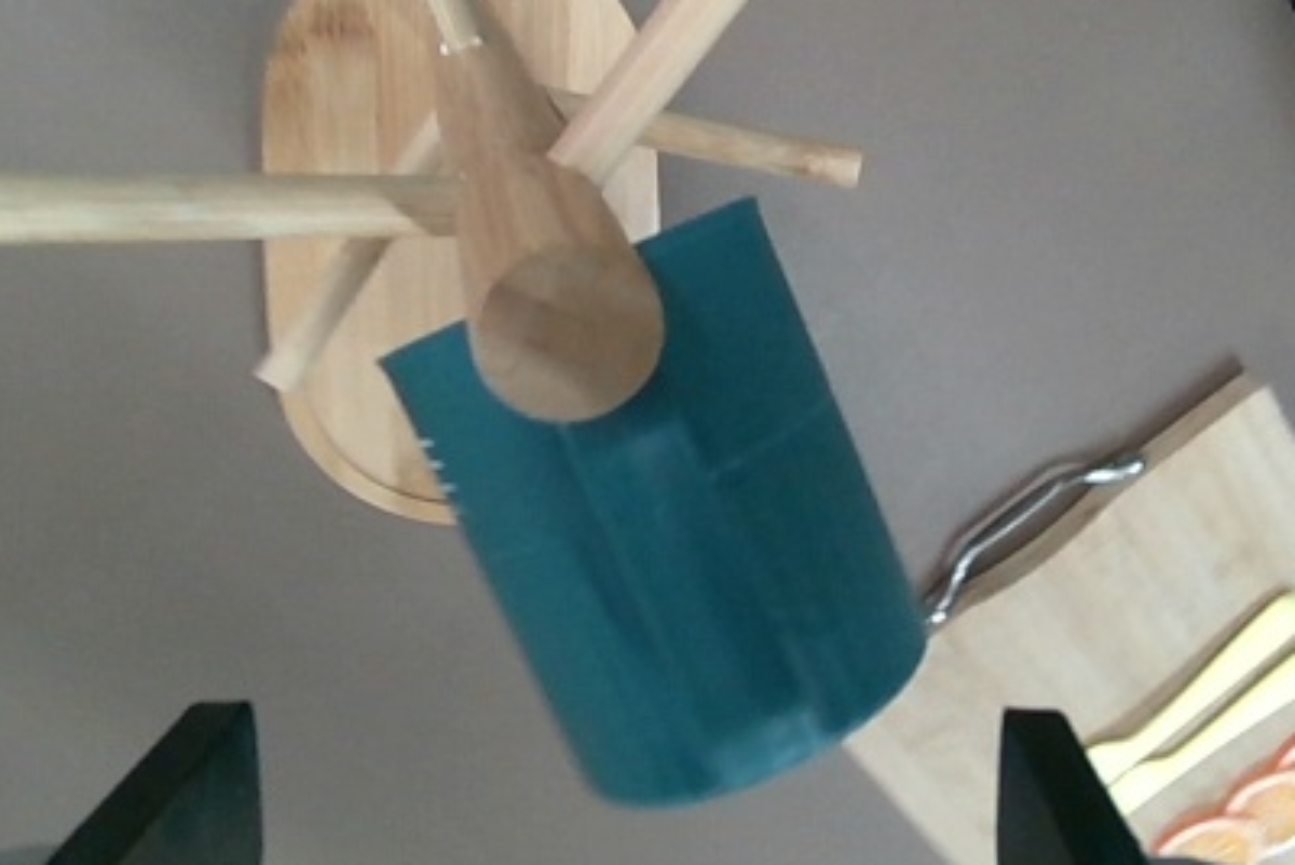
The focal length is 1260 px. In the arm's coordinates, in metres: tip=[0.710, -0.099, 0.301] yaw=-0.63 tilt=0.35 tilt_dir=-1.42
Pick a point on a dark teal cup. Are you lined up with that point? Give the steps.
Dark teal cup: at (684, 552)
Spot straight below the gripper: (575, 601)
Offset right in the picture ≈ 0.017 m
Offset up in the picture ≈ 0.010 m
Picture right, in the arm's axes = (cos(yaw), sin(yaw)) = (cos(-0.63), sin(-0.63)) = (0.808, -0.589)
Picture up, in the arm's axes = (-sin(yaw), cos(yaw)) = (0.589, 0.808)
Move = offset right * picture right + offset up * picture up = 0.017 * (0.808, -0.589) + 0.010 * (0.589, 0.808) = (0.020, -0.002) m
New position = tip + move = (0.710, -0.099) + (0.020, -0.002) = (0.730, -0.101) m
Distance to move = sqrt(0.020^2 + (-0.002)^2) = 0.02010 m
Lined up (within 0.02 m)? 0.02010 >= 0.02, so no
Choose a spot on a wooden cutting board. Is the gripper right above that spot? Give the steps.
Wooden cutting board: at (1102, 613)
Spot straight below the gripper: (575, 601)
Offset right in the picture ≈ 0.264 m
Offset up in the picture ≈ -0.202 m
Picture right, in the arm's axes = (cos(yaw), sin(yaw)) = (cos(-0.63), sin(-0.63)) = (0.808, -0.589)
Picture up, in the arm's axes = (-sin(yaw), cos(yaw)) = (0.589, 0.808)
Move = offset right * picture right + offset up * picture up = 0.264 * (0.808, -0.589) + (-0.202) * (0.589, 0.808) = (0.094, -0.319) m
New position = tip + move = (0.710, -0.099) + (0.094, -0.319) = (0.804, -0.418) m
Distance to move = sqrt(0.094^2 + (-0.319)^2) = 0.333 m
Lined up (within 0.02 m)? 0.333 >= 0.02, so no
